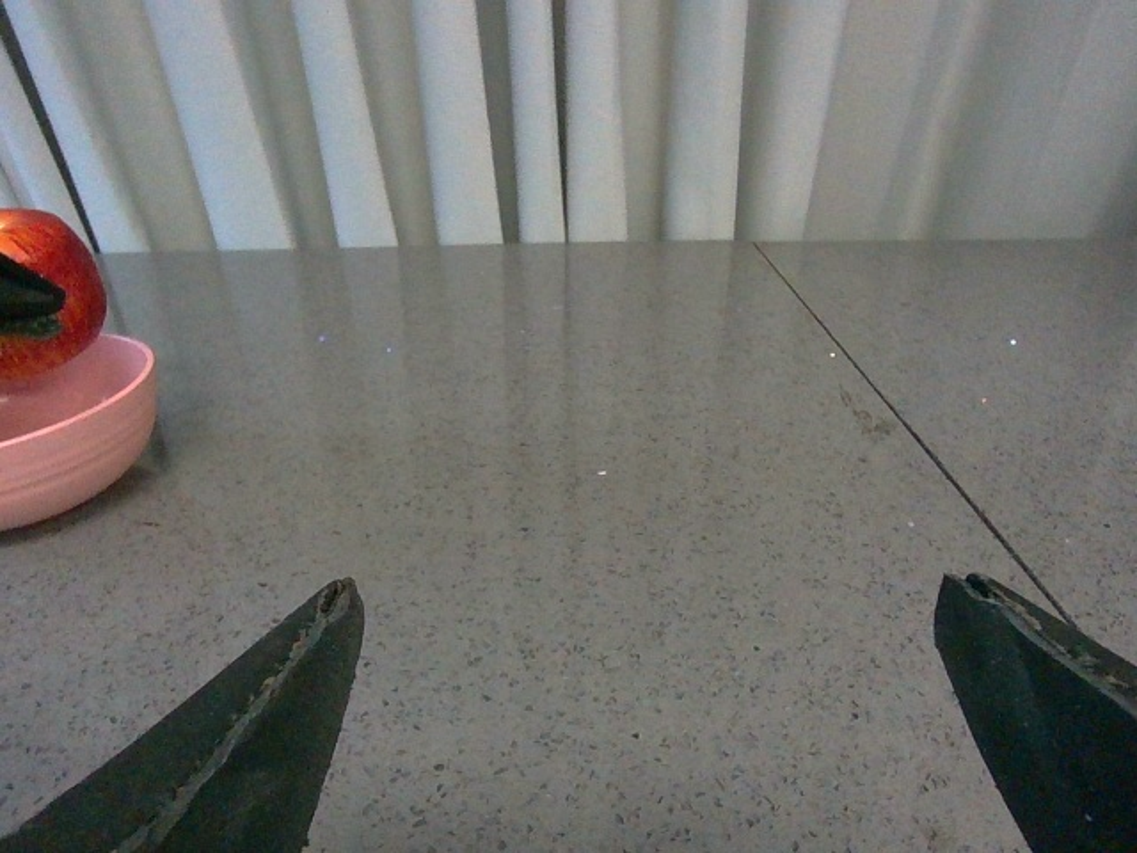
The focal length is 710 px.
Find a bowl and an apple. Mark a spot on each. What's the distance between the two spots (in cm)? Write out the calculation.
Bowl: pixel (77, 425), depth ≈ 28.5 cm
Apple: pixel (54, 297), depth ≈ 29.0 cm
Gap in the image plane ≈ 5.5 cm
Depth gap = 29.0 − 28.5 = 0.5 cm
Straight-line distance = √(gap in the image plane² + depth gap²) = √(5.5² + 0.5²) = 5.5 cm
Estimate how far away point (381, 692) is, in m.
0.235
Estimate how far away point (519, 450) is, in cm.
36.7
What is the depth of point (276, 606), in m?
0.270
